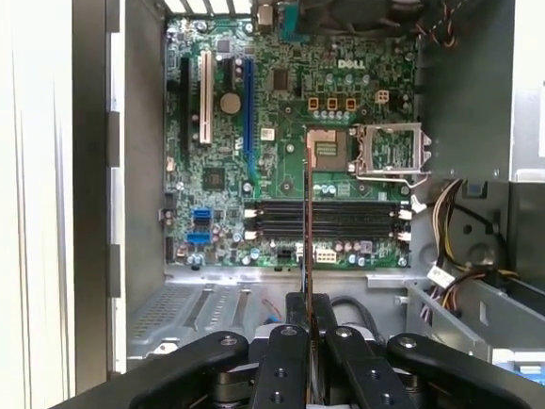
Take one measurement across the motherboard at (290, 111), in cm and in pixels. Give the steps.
Actual span ≈ 24.3 cm
Edges: (285, 267), (295, 6)
Apparent span = √((295 − 285)² + (267 − 6)²) = 261 px
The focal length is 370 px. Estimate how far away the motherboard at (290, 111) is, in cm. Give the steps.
Distance from the camera = focal length × actual span ÷ apparent span = 370 × 24.3 ÷ 261 = 34.4 cm
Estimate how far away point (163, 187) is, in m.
0.36
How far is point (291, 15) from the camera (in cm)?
32.9
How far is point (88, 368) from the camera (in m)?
0.22
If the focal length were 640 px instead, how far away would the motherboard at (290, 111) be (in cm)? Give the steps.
Distance from the camera = focal length × actual span ÷ apparent span = 640 × 24.3 ÷ 261 = 59.6 cm
